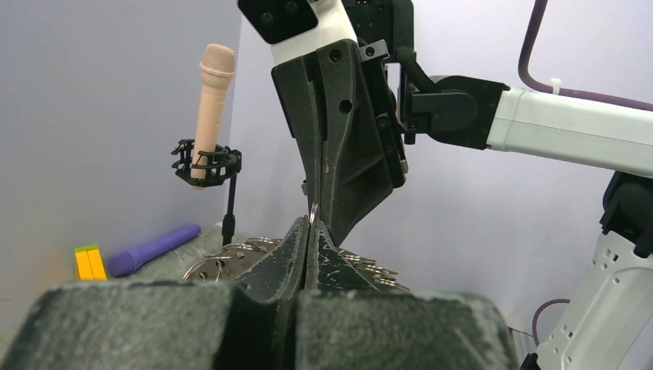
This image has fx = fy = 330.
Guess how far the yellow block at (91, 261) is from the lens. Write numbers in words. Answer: Five hundred thirty-eight millimetres
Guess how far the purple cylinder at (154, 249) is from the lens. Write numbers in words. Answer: Seven hundred three millimetres
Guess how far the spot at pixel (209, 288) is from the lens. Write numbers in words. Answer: Thirty-four millimetres
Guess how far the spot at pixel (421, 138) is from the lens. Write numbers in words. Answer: Six hundred eighty-four millimetres
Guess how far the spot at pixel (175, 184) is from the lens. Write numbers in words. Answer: Seven hundred thirty-eight millimetres
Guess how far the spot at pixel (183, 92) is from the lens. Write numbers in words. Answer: Six hundred eighty-two millimetres
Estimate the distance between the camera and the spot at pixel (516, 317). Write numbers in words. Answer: Seven hundred millimetres
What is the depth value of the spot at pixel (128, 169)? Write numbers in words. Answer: Six hundred sixteen millimetres
